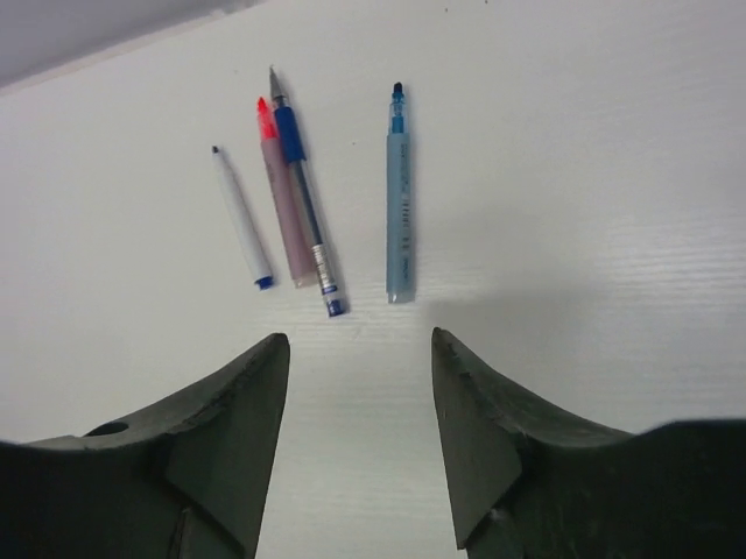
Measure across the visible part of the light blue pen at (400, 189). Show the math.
Physical size ~ 10.6 cm
Endpoints: (400, 83), (400, 303)
Size in the image = 303 - 83 = 220 px
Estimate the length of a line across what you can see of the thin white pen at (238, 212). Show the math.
Physical size ~ 8.8 cm
Endpoints: (214, 146), (266, 288)
Size in the image = sqrt((266 - 214)**2 + (288 - 146)**2) = 151 px
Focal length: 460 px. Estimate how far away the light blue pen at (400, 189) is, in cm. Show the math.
Distance from the camera = focal length * physical size / size in the image = 460 * 10.6 / 220 = 22.2 cm
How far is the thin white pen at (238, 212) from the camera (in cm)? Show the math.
Distance from the camera = focal length * physical size / size in the image = 460 * 8.8 / 151 = 26.8 cm
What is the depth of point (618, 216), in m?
0.190
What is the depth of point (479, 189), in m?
0.210
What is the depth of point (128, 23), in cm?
27.6
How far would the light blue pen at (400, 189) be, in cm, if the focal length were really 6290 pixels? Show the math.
Distance from the camera = focal length * physical size / size in the image = 6290 * 10.6 / 220 = 303.1 cm
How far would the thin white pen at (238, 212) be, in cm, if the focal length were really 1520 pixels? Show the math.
Distance from the camera = focal length * physical size / size in the image = 1520 * 8.8 / 151 = 88.6 cm
